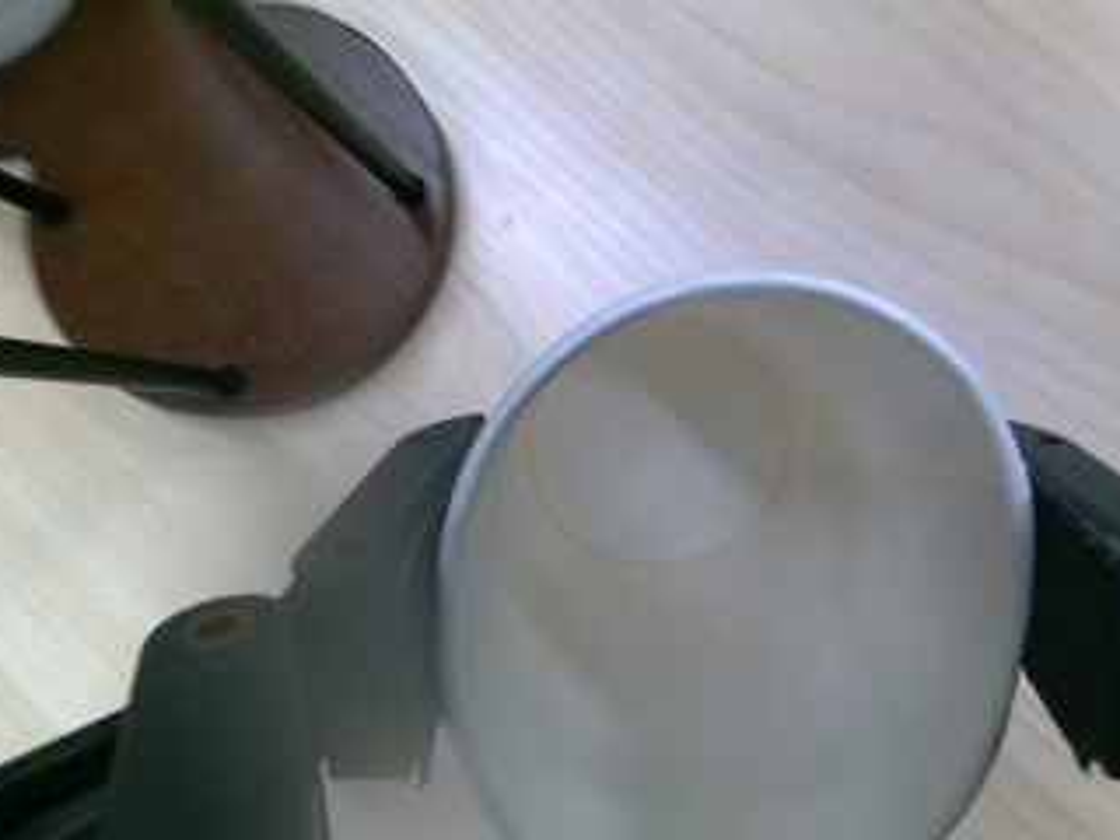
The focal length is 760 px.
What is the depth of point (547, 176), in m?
0.197
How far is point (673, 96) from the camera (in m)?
0.198
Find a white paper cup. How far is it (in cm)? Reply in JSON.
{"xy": [845, 572], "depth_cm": 11.5}
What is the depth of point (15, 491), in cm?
19.6
